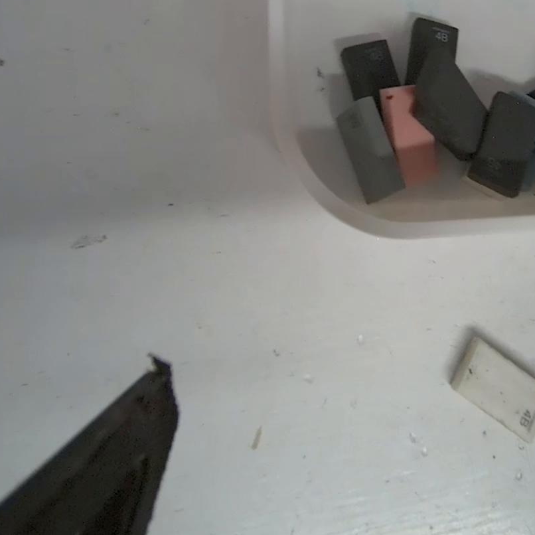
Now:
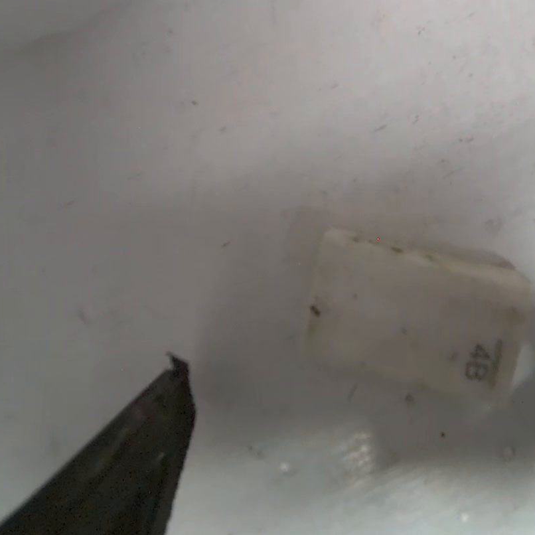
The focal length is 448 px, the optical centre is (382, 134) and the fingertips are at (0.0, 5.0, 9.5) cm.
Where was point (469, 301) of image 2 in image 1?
[527, 390]
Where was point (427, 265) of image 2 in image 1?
[515, 370]
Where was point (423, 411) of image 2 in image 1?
[490, 441]
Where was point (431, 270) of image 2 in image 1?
[516, 372]
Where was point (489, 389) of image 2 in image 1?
[527, 432]
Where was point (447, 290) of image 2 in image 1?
[520, 382]
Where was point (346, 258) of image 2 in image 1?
[488, 353]
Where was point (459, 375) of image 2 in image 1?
[517, 421]
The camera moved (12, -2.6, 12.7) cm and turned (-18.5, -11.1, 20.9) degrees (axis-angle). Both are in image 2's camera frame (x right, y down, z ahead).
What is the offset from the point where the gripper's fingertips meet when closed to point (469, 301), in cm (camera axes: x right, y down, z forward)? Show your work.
Same point in image 1: (527, 390)
Lens distortion: small
Corrected for the turn = (527, 390) rotated by (18.5, 11.1, -20.9) degrees = (667, 160)
Disparity in x = 667 - 469 = 198 px
Pixels from centre = 667 - 382 = 285 px
Depth = (focal length * move right - pixels from centre * move ahead) / disparity = (448 * 12 - 285 * 12.7) / 198 = (5376 - 3619.5) / 198 = 1756.5 / 198 = 8.9 cm
Right of the camera ≈ 1.7 cm
Down from the camera ≈ 3.1 cm
From the fingertips = (right, down, depth) - fingertips = (1.7, 3.1, 8.9) - (0.0, 5.0, 9.5) = (1.7, -1.9, -0.6) cm
Would the fingertips close on that exact spot? no
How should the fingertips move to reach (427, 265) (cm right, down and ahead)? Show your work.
Same point in image 1: (515, 370)
Lens distortion: small
Corrected for the turn = (515, 370) rotated by (18.5, 11.1, -20.9) degrees = (650, 147)
Disparity in x = 650 - 427 = 223 px
Pixels from centre = 650 - 382 = 268 px
Depth = (focal length * move right - pixels from centre * move ahead) / disparity = (448 * 12 - 268 * 12.7) / 223 = (5376 - 3403.6) / 223 = 1972.4 / 223 = 8.8 cm
Right of the camera ≈ 0.9 cm
Down from the camera ≈ 2.4 cm
From the fingertips = (right, down, depth) - fingertips = (0.9, 2.4, 8.8) - (0.0, 5.0, 9.5) = (0.9, -2.6, -0.7) cm
Would the fingertips close on that exact spot? no
